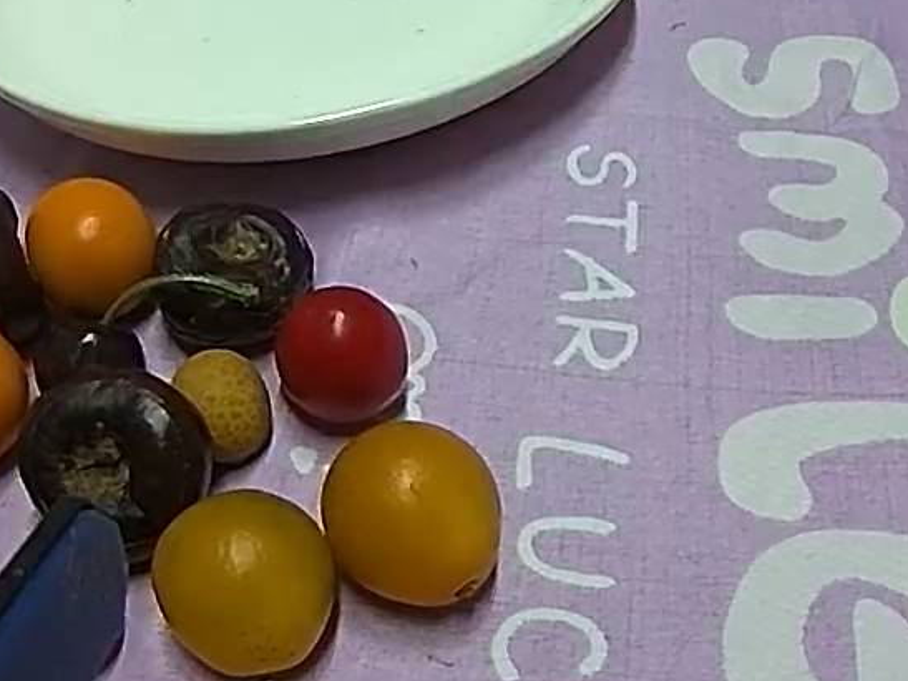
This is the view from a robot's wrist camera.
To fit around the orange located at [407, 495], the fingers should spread 3.5 centimetres.
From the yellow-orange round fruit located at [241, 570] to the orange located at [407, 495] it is 3.5 centimetres.
